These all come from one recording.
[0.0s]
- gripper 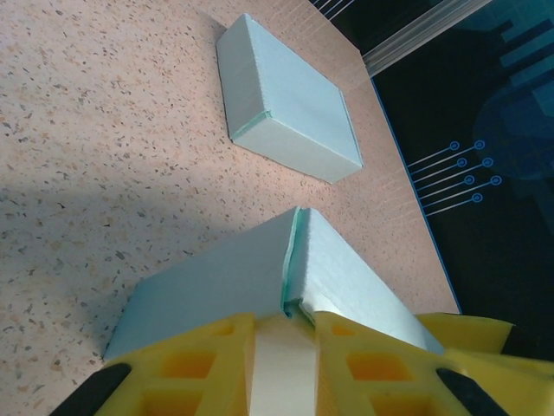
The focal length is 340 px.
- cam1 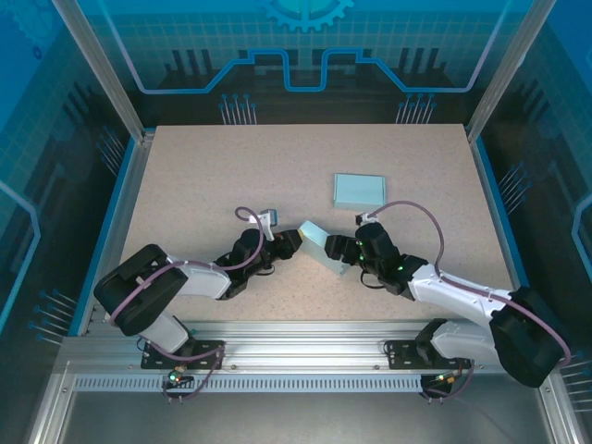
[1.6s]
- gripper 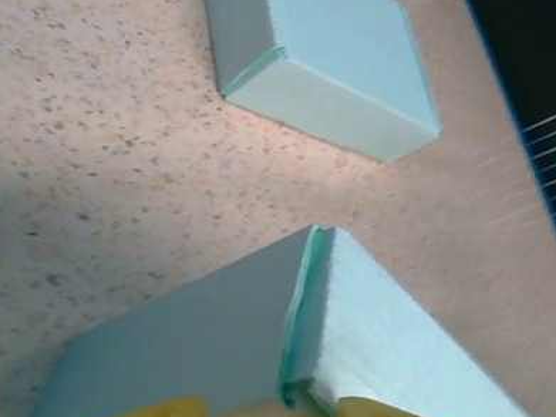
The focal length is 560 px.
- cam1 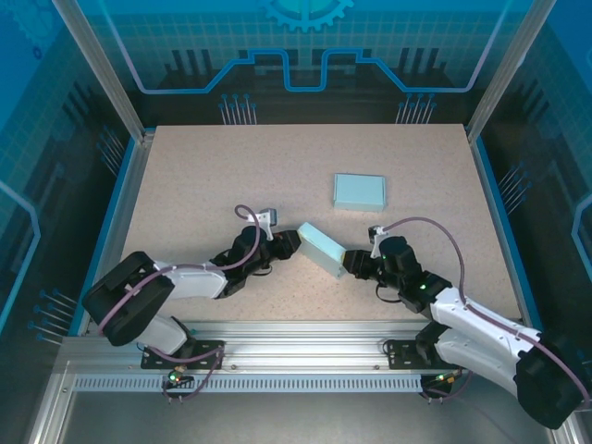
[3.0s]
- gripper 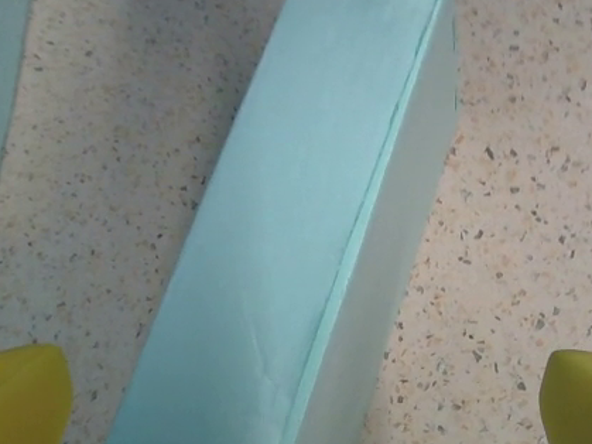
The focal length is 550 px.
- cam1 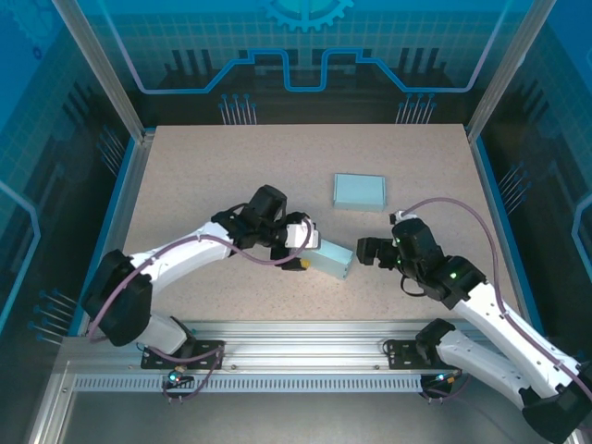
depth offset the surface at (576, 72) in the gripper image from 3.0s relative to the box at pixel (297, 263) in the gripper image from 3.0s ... 4 inches
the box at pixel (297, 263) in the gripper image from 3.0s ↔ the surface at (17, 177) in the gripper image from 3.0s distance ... 8 inches
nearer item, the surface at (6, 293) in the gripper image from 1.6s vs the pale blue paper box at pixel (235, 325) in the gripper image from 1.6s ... the pale blue paper box at pixel (235, 325) in the gripper image from 1.6s
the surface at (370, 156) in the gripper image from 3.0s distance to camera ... 5 inches
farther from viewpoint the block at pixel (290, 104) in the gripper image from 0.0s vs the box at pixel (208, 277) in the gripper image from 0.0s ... the block
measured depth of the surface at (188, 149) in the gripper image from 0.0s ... 9 inches
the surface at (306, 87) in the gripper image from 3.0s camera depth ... 5 inches
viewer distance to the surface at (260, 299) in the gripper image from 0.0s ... 4 inches
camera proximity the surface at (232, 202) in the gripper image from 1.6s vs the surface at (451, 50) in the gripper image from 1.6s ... the surface at (232, 202) in the gripper image from 1.6s
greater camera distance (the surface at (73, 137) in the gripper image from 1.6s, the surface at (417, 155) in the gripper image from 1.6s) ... the surface at (417, 155) in the gripper image from 1.6s
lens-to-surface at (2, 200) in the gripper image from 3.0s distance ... 11 inches
